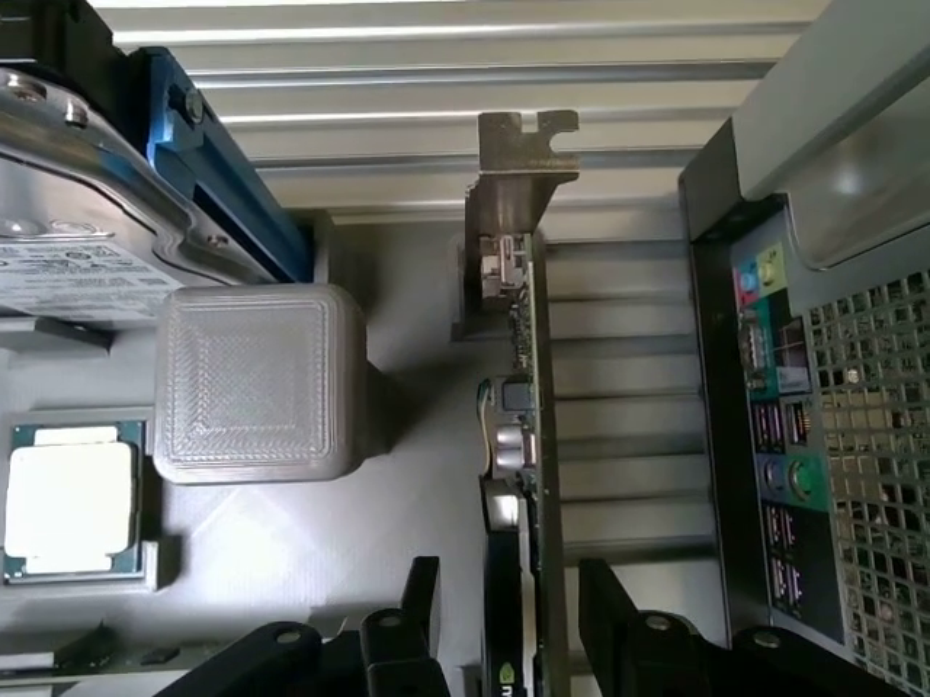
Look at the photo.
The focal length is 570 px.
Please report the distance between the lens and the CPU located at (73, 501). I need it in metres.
Maybe 0.20 m.

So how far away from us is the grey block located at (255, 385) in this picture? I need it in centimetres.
I'd say 8 cm.

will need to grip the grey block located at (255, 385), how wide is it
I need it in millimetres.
Probably around 30 mm.

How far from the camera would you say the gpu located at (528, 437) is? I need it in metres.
Roughly 0.14 m from the viewpoint.

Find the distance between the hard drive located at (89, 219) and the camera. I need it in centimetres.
It's 11 cm away.

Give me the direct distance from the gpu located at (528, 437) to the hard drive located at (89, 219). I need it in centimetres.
The distance is about 11 cm.

